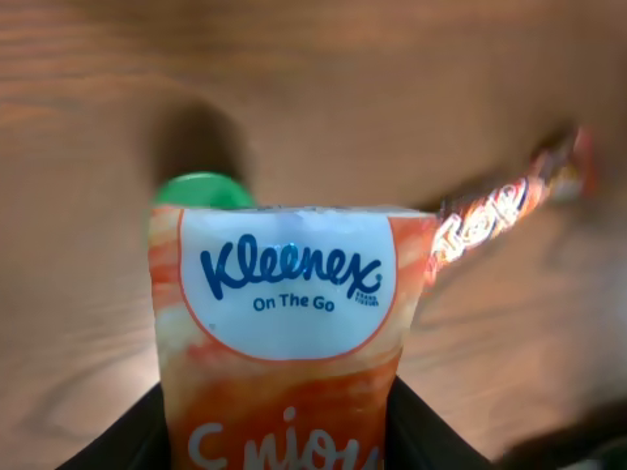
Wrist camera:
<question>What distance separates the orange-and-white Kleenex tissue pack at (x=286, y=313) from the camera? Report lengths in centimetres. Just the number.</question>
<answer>6.5</answer>
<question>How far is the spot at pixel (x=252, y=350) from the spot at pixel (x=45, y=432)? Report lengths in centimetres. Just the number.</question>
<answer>33.4</answer>
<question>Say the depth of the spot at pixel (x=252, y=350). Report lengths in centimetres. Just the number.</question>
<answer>6.6</answer>
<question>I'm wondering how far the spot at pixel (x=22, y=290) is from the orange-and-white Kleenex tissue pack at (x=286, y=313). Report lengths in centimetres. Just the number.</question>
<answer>30.4</answer>
